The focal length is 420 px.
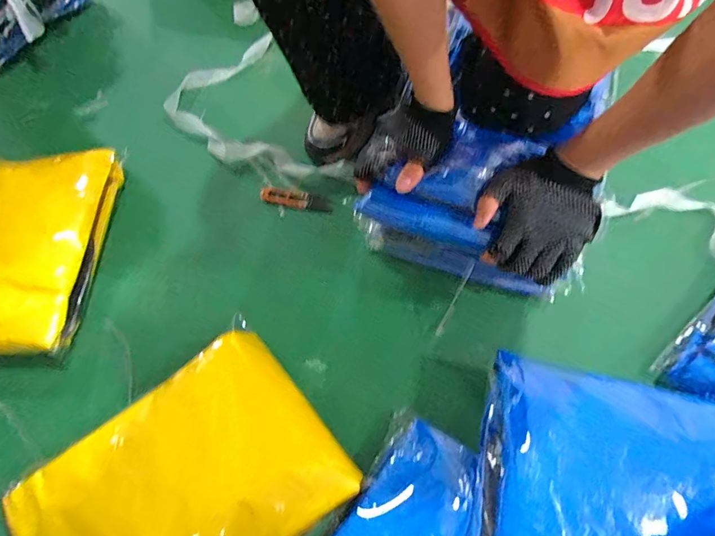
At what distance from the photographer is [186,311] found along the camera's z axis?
2.029 ft

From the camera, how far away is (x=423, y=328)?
23.50 inches

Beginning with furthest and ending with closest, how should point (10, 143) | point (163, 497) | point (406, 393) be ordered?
point (10, 143), point (406, 393), point (163, 497)

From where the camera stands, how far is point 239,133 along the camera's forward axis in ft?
2.524

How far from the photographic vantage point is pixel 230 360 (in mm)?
505

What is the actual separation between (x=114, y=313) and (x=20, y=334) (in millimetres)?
113

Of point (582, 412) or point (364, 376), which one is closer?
point (582, 412)

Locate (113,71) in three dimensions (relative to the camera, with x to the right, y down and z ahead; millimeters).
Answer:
(-512, -411, 838)

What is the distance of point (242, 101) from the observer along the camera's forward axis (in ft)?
2.586

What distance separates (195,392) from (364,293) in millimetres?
267

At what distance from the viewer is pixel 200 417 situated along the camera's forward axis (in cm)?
47.1

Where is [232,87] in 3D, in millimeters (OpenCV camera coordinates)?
(-243, -349, 791)

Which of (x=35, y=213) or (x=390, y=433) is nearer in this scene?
(x=390, y=433)

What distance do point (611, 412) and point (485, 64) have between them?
408 mm

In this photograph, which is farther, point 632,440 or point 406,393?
point 406,393

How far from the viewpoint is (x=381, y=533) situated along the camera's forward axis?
0.450 m

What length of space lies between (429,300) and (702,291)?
1.283ft

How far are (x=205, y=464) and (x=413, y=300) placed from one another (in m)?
0.340

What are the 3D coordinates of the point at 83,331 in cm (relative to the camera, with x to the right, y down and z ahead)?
(-39.5, 9.1, 57.3)

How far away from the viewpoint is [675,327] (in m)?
0.612

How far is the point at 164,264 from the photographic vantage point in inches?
25.72

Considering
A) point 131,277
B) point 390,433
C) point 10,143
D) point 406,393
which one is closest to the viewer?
point 390,433

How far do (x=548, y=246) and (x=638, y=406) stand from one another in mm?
205
